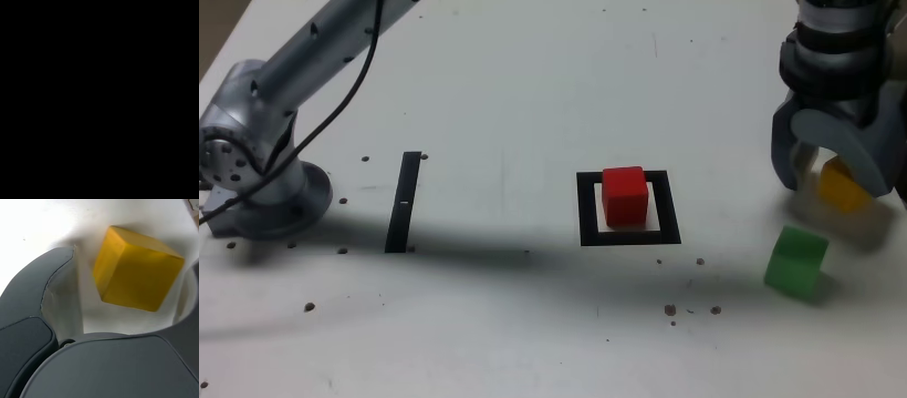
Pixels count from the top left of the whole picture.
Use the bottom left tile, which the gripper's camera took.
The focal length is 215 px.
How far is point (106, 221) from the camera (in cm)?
15.3
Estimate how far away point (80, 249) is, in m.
0.16
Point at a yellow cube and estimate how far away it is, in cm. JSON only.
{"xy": [140, 271], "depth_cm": 12.7}
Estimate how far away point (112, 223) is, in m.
0.15
